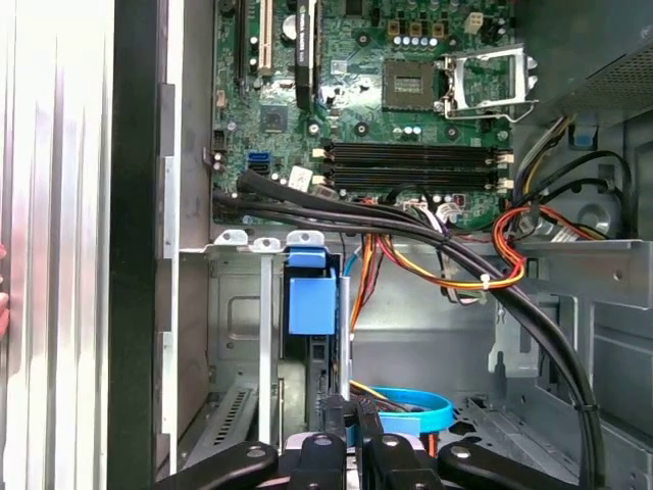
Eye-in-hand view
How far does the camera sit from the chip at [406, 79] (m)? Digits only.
0.329

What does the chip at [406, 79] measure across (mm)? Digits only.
41

